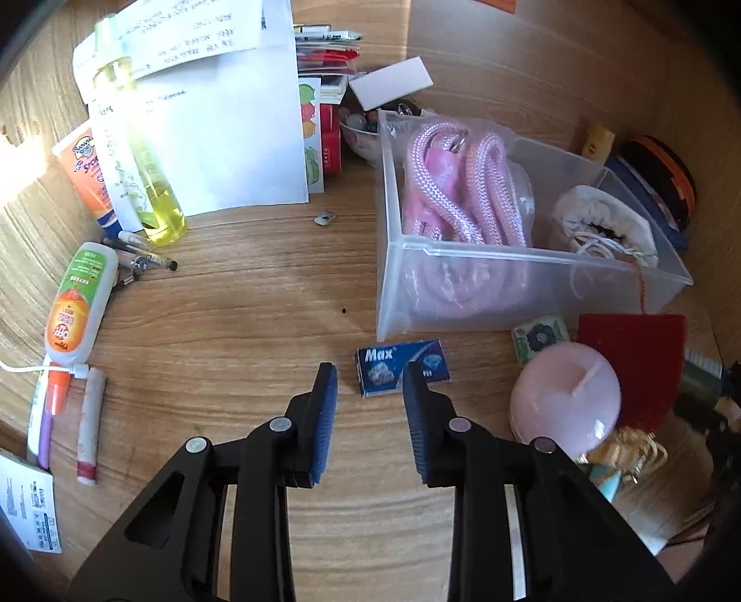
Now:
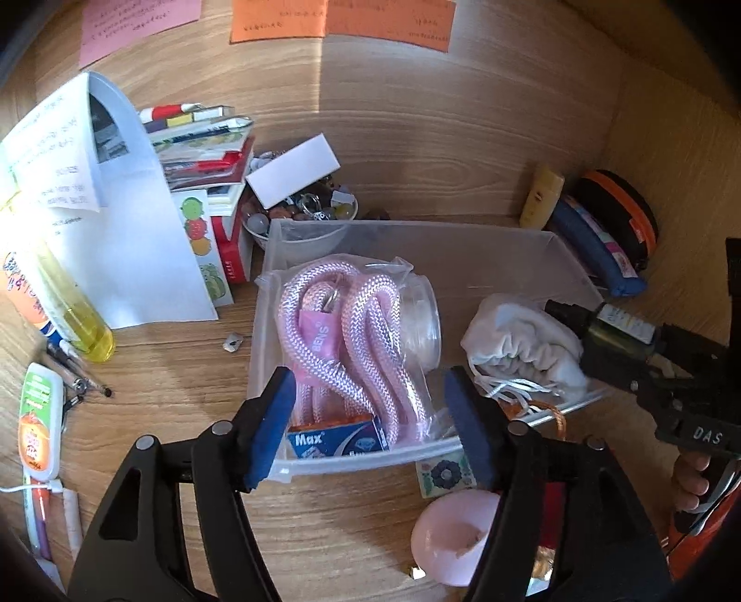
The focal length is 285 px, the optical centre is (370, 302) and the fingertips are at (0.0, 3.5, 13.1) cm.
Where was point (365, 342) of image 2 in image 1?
[483, 183]
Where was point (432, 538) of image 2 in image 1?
[540, 385]
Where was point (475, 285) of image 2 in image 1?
[547, 198]
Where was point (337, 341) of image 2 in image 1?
[459, 180]
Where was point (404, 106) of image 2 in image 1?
[479, 53]
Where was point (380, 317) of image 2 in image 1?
[494, 168]
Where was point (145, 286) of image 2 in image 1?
[238, 164]
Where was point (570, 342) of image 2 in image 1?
[640, 221]
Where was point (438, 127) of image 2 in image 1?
[507, 75]
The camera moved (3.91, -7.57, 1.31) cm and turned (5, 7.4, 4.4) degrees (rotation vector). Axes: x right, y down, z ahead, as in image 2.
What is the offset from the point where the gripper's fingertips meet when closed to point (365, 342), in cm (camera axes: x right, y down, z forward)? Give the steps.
In image 1: (483, 183)
Lens distortion: too large to triangulate
Estimated depth: about 13.6 cm
Right of the camera = (x - centre x) * depth / focal length = (365 - 370) * 13.6 / 285 = -0.2 cm
Down from the camera = (y - centre y) * depth / focal length = (342 - 302) * 13.6 / 285 = 1.9 cm
Offset = (right, down, depth) - fingertips = (-0.2, 1.9, 13.6) - (0.0, 3.5, 13.1) = (-0.2, -1.6, 0.5) cm
Between the fingers? maybe
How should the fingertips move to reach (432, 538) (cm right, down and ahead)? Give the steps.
In image 1: (540, 385)
Lens distortion: too large to triangulate
Estimated depth: about 10.3 cm
Right of the camera: about 3.1 cm
Down from the camera: about 11.8 cm
Offset = (right, down, depth) - fingertips = (3.1, 11.8, 10.3) - (0.0, 3.5, 13.1) = (3.1, 8.3, -2.8) cm
Between the fingers? no
